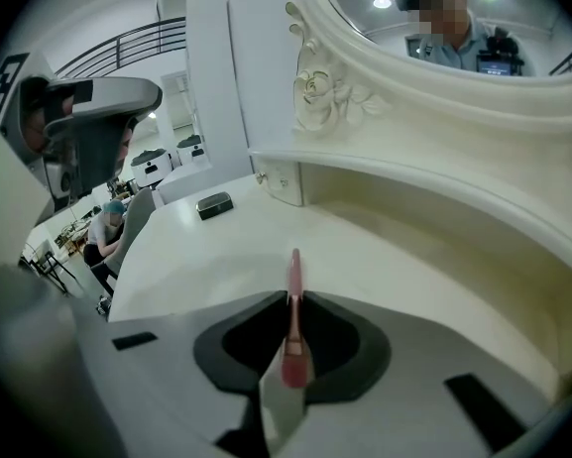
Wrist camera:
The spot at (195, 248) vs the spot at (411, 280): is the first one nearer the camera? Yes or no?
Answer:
no
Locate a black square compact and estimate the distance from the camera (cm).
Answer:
(214, 204), 25.2 centimeters
